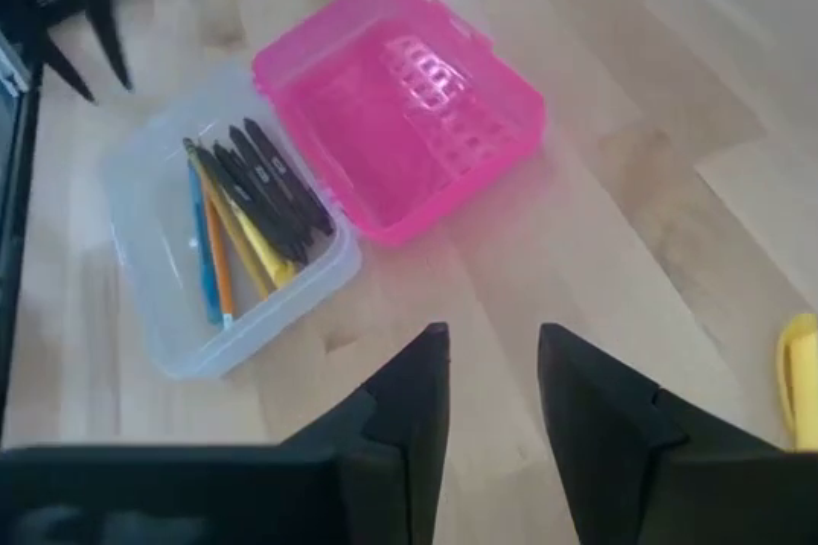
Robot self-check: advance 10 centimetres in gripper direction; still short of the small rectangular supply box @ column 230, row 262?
yep
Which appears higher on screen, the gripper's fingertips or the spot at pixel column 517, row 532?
the gripper's fingertips
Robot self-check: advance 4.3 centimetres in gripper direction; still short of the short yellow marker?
yep
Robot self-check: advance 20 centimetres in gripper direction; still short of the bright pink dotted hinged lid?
yep
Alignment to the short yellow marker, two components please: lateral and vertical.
13.8 centimetres right; 6.1 centimetres down
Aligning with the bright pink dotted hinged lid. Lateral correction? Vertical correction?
4.1 centimetres left; 3.9 centimetres up
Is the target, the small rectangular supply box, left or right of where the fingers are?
left
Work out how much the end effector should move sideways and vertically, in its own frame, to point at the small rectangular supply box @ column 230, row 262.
15.9 centimetres left; 5.7 centimetres down
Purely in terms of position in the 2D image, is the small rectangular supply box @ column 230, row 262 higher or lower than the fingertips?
higher
